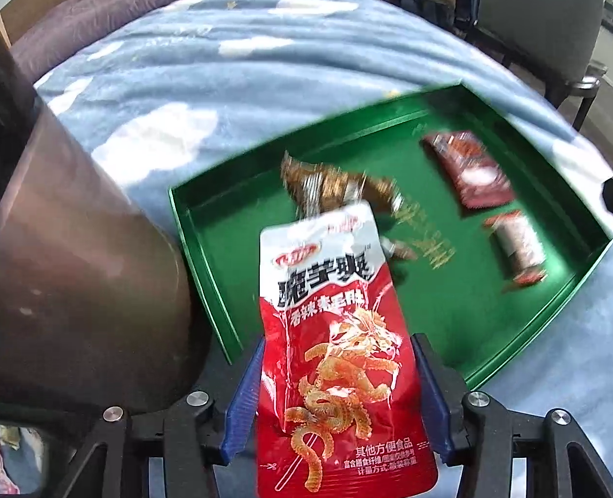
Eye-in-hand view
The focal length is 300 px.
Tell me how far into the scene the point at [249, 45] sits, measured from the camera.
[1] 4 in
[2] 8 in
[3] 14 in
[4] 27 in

3

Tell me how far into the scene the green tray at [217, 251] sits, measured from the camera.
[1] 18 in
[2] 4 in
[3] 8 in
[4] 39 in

3

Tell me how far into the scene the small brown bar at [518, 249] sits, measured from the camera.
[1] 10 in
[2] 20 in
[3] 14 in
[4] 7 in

4

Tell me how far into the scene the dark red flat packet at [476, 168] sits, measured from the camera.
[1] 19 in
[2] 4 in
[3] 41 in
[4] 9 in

4

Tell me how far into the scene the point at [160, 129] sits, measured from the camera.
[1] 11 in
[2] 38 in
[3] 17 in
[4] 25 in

1

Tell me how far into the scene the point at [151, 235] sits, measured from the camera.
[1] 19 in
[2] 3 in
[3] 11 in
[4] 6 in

4

